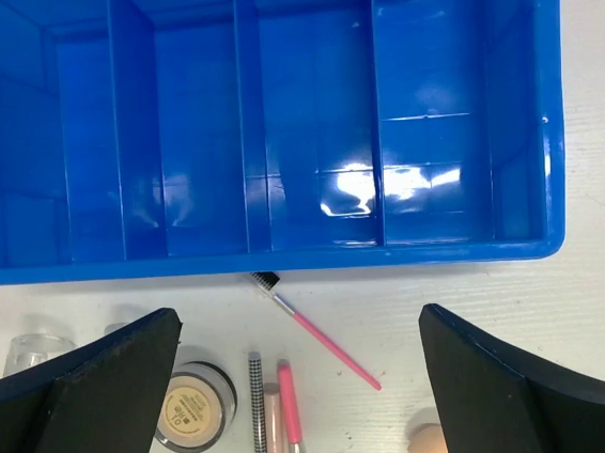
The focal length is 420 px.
the blue tray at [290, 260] lateral offset from jaws = 7 millimeters to the left
the thin pink brush distance along gripper axis = 78 millimeters
the peach sponge offset left or right of the gripper = 86 millimeters to the right
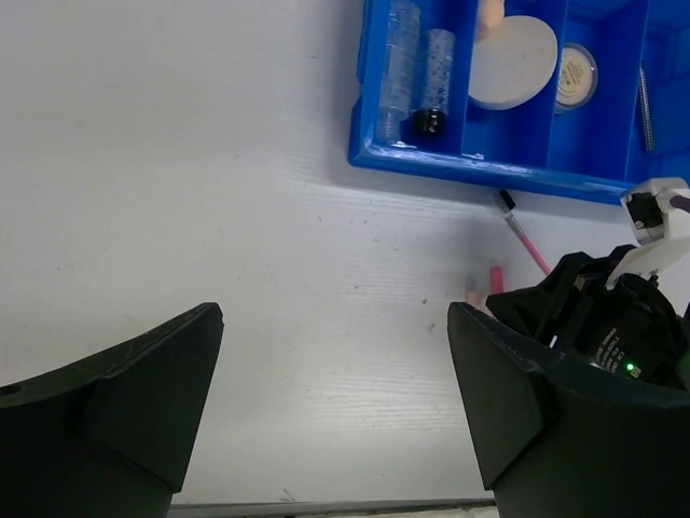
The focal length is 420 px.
the beige compact lateral offset from jaws = 224 millimeters to the right
the beige compact distance along gripper axis = 311 millimeters
the peach sponge offset left or right of the gripper = 132 millimeters to the right
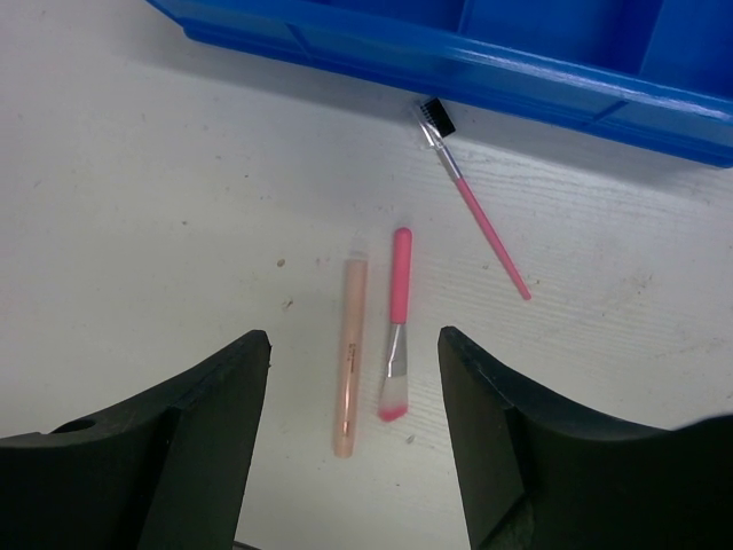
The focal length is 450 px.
the peach stick lateral offset from jaws = 6 millimeters to the left
the pink flat brush at [399, 331] distance along gripper axis = 78 millimeters
the pink flat brush at [399, 331] offset left or right of the gripper = 25 millimeters to the right
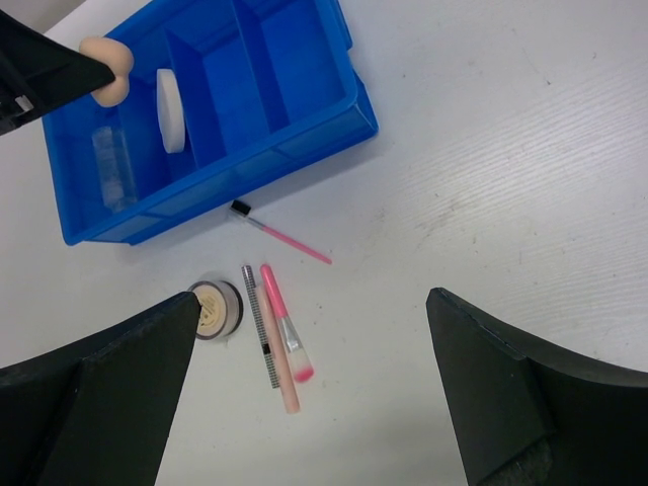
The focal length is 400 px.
the peach pencil at [278, 358] lateral offset from jaws = 42 millimeters to the left
the dark pencil at [260, 326] distance along gripper axis = 121 millimeters
the dark pencil at [260, 326] offset left or right of the gripper = 61 millimeters to the left
